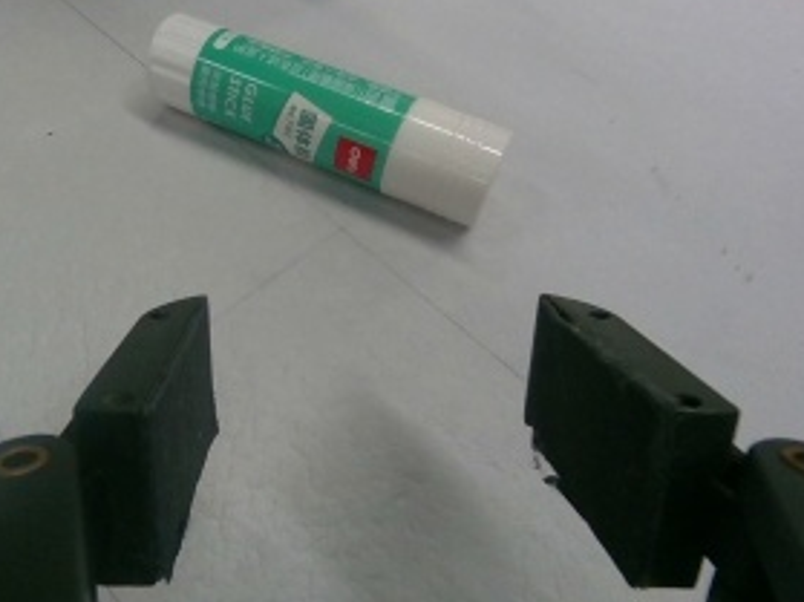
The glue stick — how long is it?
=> About 0.095 m.
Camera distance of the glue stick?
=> About 0.152 m.
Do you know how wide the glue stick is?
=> About 0.024 m.
